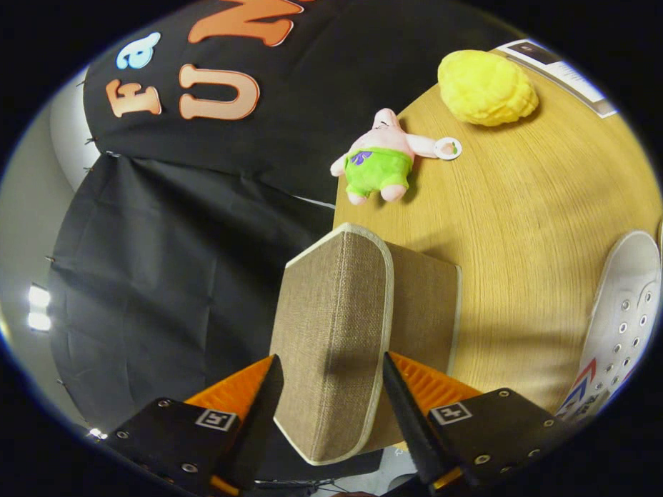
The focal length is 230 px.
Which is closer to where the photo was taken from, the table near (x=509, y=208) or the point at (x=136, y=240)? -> table near (x=509, y=208)
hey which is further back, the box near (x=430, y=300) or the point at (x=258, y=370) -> box near (x=430, y=300)
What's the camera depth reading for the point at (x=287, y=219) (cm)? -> 103.4
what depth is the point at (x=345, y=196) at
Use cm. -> 70.9
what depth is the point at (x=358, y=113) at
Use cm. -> 64.0
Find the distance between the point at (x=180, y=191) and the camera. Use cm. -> 90.5
